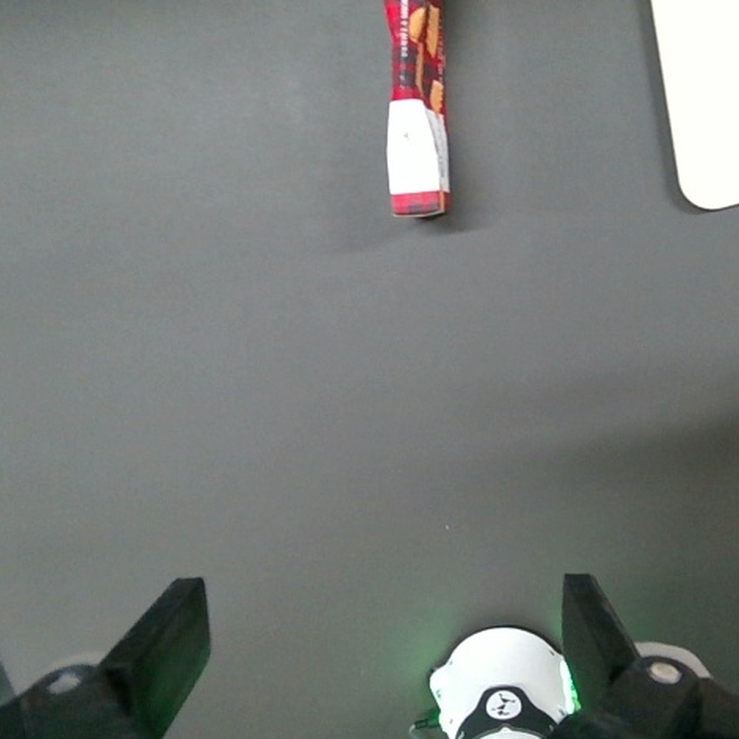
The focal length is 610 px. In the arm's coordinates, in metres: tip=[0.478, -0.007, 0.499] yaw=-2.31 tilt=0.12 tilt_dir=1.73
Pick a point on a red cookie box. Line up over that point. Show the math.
Red cookie box: pixel (419, 112)
Where the gripper would land: (445, 313)
Gap right in the image ≈ -0.017 m
Gap up in the image ≈ 0.182 m
Image right, in the arm's axes = (cos(yaw), sin(yaw)) = (cos(-2.31), sin(-2.31)) = (-0.674, -0.739)
Image up, in the arm's axes = (-sin(yaw), cos(yaw)) = (0.739, -0.674)
Move = gap right · image right + gap up · image up = -0.017 · (-0.674, -0.739) + 0.182 · (0.739, -0.674) = (0.146, -0.110) m
Goal = tip + move = (0.478, -0.007) + (0.146, -0.110) = (0.624, -0.117) m
Length of the move = √(0.146² + (-0.110)²) = 0.183 m
Lined up to begin with (within 0.02 m)? 0.183 ≥ 0.02, so no
